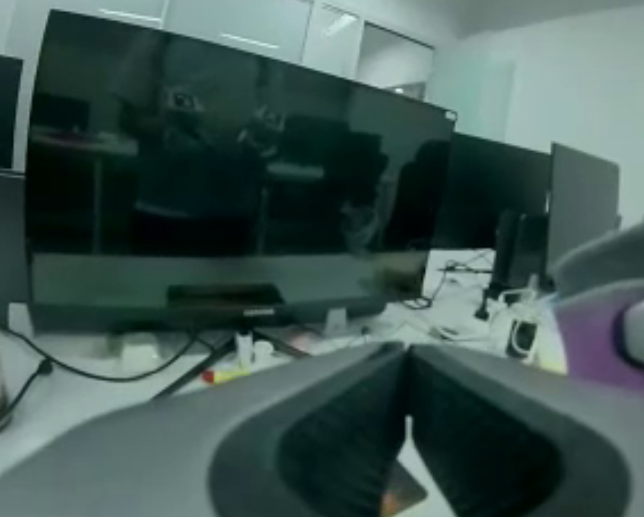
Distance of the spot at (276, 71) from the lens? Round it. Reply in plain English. Close to 0.42 m.
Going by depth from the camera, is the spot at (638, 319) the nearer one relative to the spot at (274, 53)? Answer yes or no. yes
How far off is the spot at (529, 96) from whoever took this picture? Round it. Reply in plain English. Depth: 2.45 m.
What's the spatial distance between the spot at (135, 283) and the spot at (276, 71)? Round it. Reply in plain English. Straight line: 0.34 m.
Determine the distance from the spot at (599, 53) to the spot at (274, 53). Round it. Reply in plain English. Somewhere around 2.84 m.
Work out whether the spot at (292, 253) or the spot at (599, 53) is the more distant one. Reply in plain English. the spot at (599, 53)
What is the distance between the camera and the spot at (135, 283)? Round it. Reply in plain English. Close to 0.46 m.
